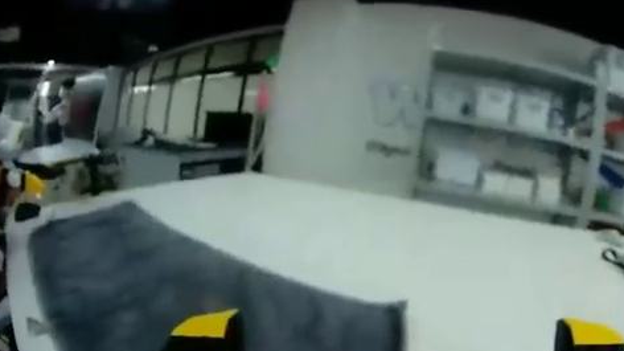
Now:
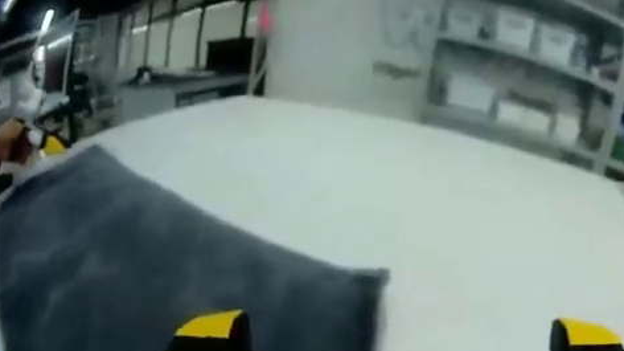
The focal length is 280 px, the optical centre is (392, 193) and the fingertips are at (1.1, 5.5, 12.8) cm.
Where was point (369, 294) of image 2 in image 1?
[391, 320]
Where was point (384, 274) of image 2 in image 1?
[402, 304]
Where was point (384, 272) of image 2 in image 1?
[402, 302]
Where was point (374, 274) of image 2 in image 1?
[395, 305]
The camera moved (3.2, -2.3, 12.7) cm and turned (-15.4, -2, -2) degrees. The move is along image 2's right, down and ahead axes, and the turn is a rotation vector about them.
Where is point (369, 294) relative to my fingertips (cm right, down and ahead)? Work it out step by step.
Same point in image 1: (391, 320)
Lens distortion: too large to triangulate
Estimated depth ≈ 20.7 cm
Right of the camera ≈ -1.8 cm
Down from the camera ≈ 7.8 cm
From the fingertips = (right, down, depth) - fingertips = (-1.8, 7.8, 20.7) - (1.1, 5.5, 12.8) = (-2.9, 2.3, 7.9) cm
Between the fingers? no
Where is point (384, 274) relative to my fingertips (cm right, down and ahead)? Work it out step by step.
Same point in image 1: (402, 304)
Lens distortion: too large to triangulate
Estimated depth ≈ 21.8 cm
Right of the camera ≈ -0.7 cm
Down from the camera ≈ 6.5 cm
From the fingertips = (right, down, depth) - fingertips = (-0.7, 6.5, 21.8) - (1.1, 5.5, 12.8) = (-1.8, 1.0, 9.0) cm
Between the fingers? no
